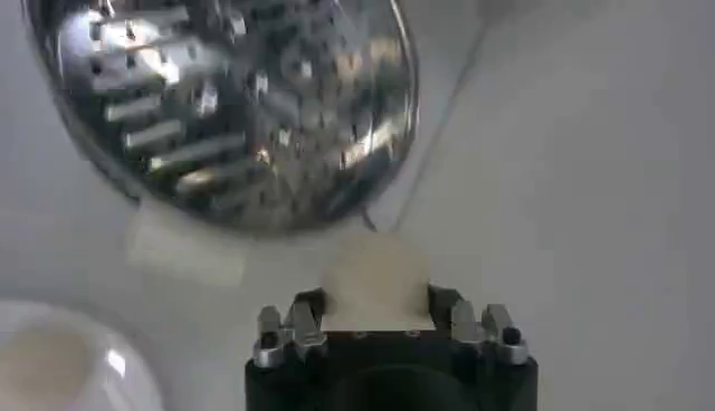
At what distance from the camera does the spot at (553,269) appear, in inches? Round it. Spell it out. fourteen inches
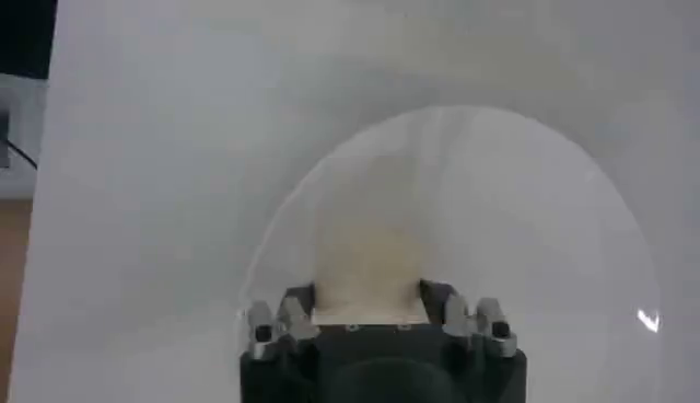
At what distance from the camera does the spot at (352,216) appear, in inches? Round it. Spell it out. nine inches
